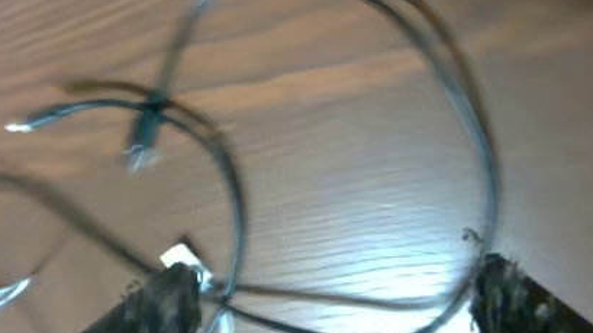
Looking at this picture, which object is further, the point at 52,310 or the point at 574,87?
the point at 52,310

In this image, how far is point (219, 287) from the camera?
274mm

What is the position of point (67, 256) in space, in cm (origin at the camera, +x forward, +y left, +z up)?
(31.5, 14.6, -5.8)

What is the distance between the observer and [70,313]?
322 millimetres

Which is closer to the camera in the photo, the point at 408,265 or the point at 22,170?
the point at 408,265

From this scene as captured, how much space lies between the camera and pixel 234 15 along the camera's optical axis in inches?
9.56

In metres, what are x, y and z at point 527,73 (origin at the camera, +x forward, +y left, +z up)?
(0.196, -0.100, 0.041)

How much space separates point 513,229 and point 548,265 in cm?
2.2

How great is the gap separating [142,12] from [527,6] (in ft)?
0.653

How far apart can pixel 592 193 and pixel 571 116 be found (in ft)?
0.112

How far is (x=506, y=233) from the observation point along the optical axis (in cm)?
21.0

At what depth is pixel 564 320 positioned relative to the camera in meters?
0.066

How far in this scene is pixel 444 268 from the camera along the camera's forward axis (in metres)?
0.224

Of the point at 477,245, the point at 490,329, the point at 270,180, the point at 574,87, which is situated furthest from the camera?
the point at 270,180

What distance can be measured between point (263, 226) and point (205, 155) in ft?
0.166

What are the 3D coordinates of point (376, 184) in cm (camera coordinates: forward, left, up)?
(23.0, -3.9, -0.9)

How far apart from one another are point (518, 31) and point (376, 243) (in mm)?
119

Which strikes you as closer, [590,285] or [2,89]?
[590,285]

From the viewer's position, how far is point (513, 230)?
8.23 inches

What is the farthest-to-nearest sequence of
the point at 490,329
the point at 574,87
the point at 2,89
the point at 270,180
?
the point at 2,89 → the point at 270,180 → the point at 574,87 → the point at 490,329

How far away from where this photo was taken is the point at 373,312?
0.242 metres

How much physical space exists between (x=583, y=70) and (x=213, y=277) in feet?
0.703

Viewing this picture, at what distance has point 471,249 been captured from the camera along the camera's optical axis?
8.57 inches
